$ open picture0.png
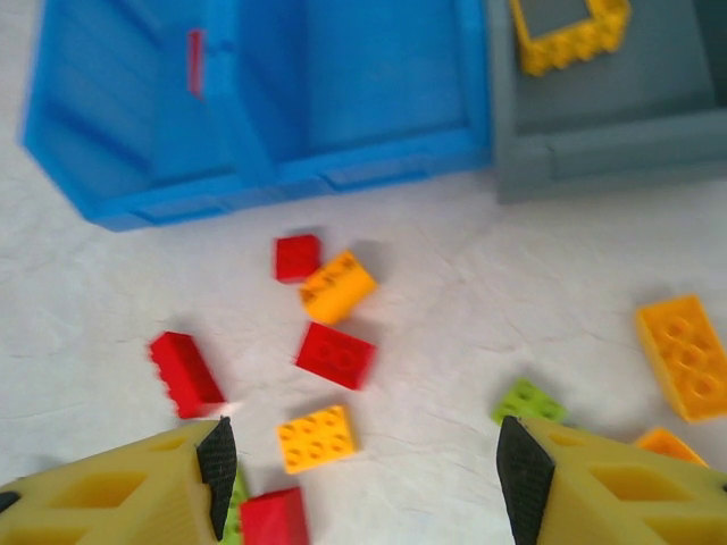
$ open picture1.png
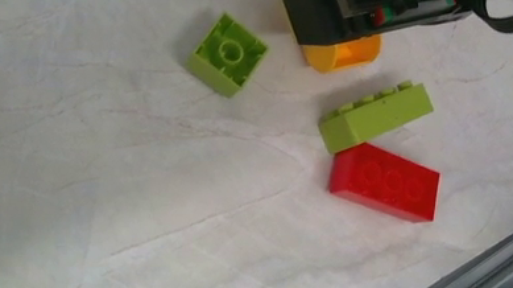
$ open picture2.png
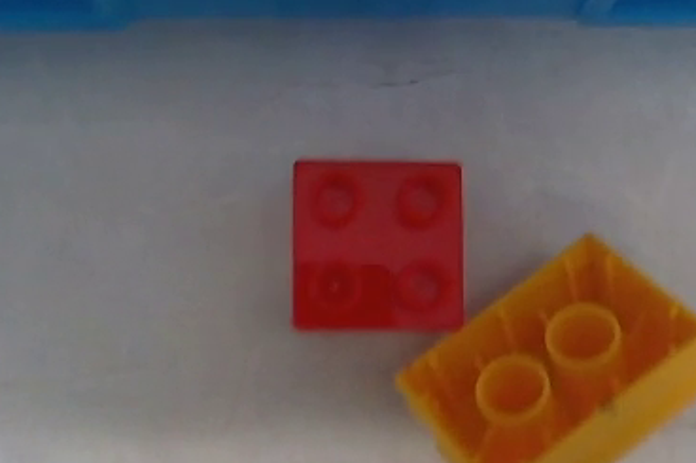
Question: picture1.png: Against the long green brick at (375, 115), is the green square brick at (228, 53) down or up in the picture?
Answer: Up

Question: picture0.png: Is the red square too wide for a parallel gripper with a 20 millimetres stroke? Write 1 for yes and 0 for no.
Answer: 1

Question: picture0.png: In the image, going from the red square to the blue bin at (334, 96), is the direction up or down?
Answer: Up

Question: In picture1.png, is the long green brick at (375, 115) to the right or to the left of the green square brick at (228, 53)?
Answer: Right

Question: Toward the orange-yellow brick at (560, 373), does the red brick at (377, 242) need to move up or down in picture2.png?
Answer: Down

